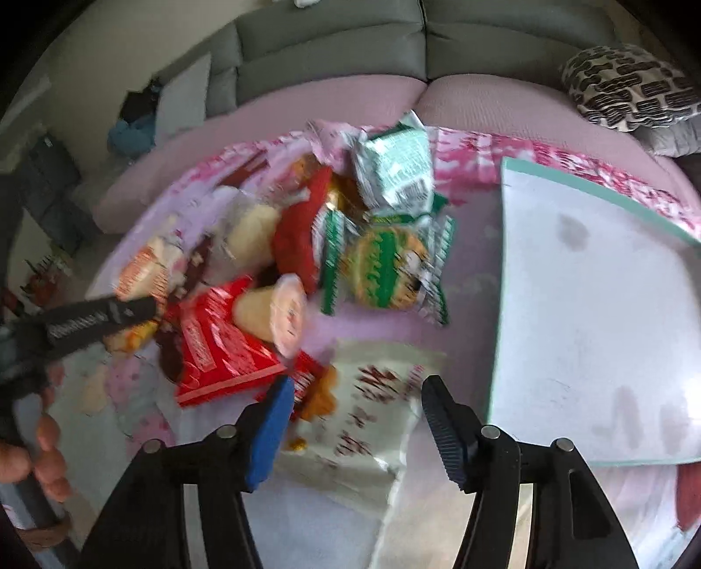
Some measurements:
Q1. What is the Euclidean distance between the silver-green packet seen at <394, 166> and the jelly cup seen at <285, 315>?
a. 62 mm b. 119 mm c. 17 mm d. 33 mm
A1. b.

Q2. depth from camera for the spot at <267, 465>
a. 154 mm b. 71 mm
A2. b.

Q3. So how far is the red packet seen at <219, 346> from the green biscuit packet seen at <386, 267>?
a. 104 mm b. 325 mm c. 184 mm
A3. a.

Q4. Say the depth of the red packet seen at <219, 346>.
a. 135 mm b. 283 mm c. 31 mm d. 64 mm
A4. a.

Q5. how about the jelly cup seen at <285, 315>, is it farther than 100 mm from the camera
a. Yes b. No
A5. a.

Q6. Please estimate how far the spot at <534, 404> lies from the spot at <463, 366>.
a. 48 mm b. 30 mm
A6. a.

